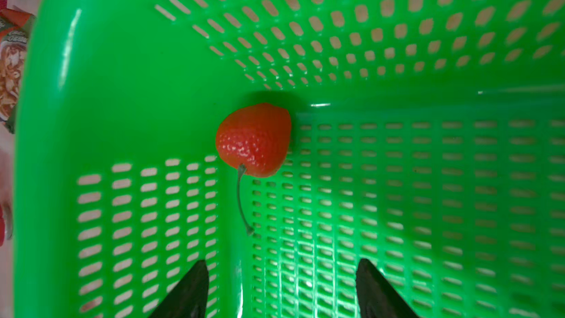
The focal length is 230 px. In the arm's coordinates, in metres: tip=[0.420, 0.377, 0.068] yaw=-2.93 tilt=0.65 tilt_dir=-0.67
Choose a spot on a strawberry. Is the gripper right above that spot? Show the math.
Strawberry: at (254, 131)
Going straight down, the gripper lands at: (313, 239)
Offset right in the picture ≈ -0.019 m
Offset up in the picture ≈ 0.057 m
Picture right, in the arm's axes = (cos(yaw), sin(yaw)) = (cos(-2.93), sin(-2.93)) = (-0.978, -0.210)
Picture up, in the arm's axes = (-sin(yaw), cos(yaw)) = (0.210, -0.978)
Move = offset right × picture right + offset up × picture up = -0.019 × (-0.978, -0.210) + 0.057 × (0.210, -0.978) = (0.031, -0.052) m
Goal = tip + move = (0.420, 0.377) + (0.031, -0.052) = (0.451, 0.325) m
Distance to move = √(0.031² + (-0.052)²) = 0.061 m
Lined up (within 0.02 m)? 0.061 ≥ 0.02, so no
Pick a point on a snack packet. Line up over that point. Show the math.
Snack packet: at (10, 36)
Going straight down, the gripper lands at: (313, 239)
Offset right in the picture ≈ -0.367 m
Offset up in the picture ≈ 0.175 m
Picture right, in the arm's axes = (cos(yaw), sin(yaw)) = (cos(-2.93), sin(-2.93)) = (-0.978, -0.210)
Picture up, in the arm's axes = (-sin(yaw), cos(yaw)) = (0.210, -0.978)
Move = offset right × picture right + offset up × picture up = -0.367 × (-0.978, -0.210) + 0.175 × (0.210, -0.978) = (0.396, -0.094) m
Goal = tip + move = (0.420, 0.377) + (0.396, -0.094) = (0.816, 0.283) m
Distance to move = √(0.396² + (-0.094)²) = 0.407 m
Lined up before moving (within 0.02 m)? 0.407 ≥ 0.02, so no
